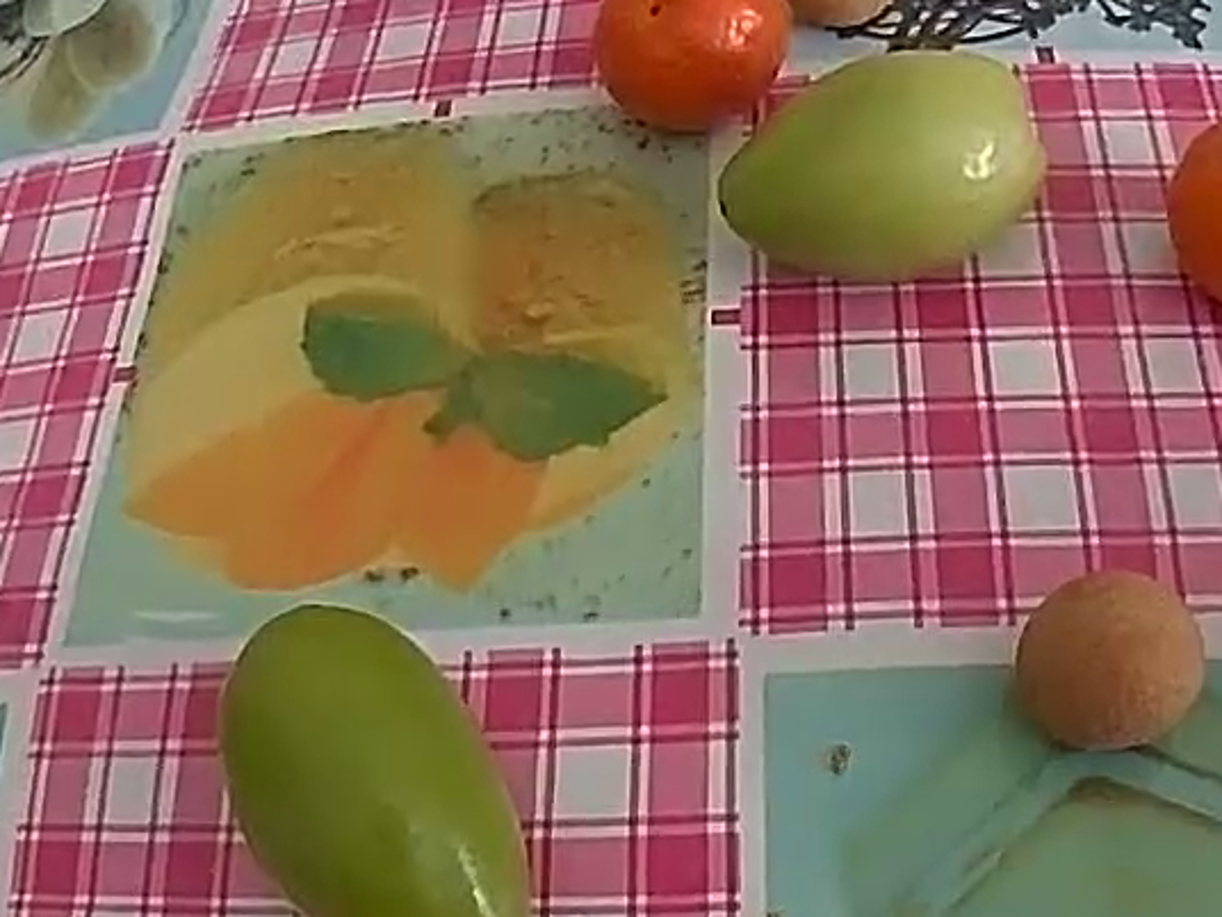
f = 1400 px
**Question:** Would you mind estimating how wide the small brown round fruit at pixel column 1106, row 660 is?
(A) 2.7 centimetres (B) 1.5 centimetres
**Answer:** A

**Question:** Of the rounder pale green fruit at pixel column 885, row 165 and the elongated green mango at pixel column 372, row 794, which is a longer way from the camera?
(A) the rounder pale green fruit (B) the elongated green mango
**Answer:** A

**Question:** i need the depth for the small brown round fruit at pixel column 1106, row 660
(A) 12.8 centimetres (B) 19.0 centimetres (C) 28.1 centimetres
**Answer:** B

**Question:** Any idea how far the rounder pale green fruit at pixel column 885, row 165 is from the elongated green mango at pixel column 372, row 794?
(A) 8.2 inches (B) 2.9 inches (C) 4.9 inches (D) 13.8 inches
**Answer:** C

